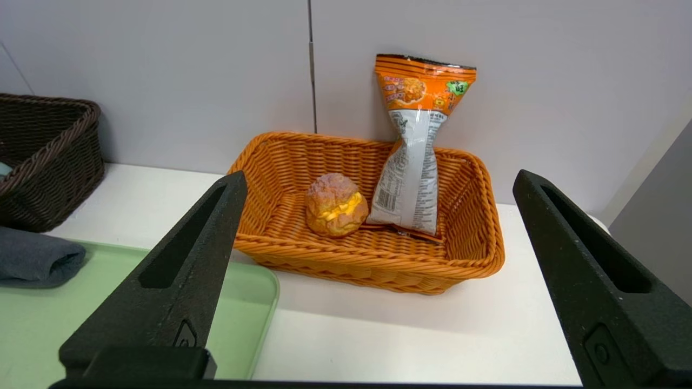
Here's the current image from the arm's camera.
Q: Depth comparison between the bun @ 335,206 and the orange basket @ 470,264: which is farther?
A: bun
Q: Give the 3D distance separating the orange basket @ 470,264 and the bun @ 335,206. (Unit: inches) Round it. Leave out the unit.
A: 6
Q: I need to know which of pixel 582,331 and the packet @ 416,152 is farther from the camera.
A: packet @ 416,152
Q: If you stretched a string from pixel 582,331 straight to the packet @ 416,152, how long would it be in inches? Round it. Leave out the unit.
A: 12
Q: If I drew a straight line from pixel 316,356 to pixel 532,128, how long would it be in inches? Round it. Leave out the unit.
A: 14
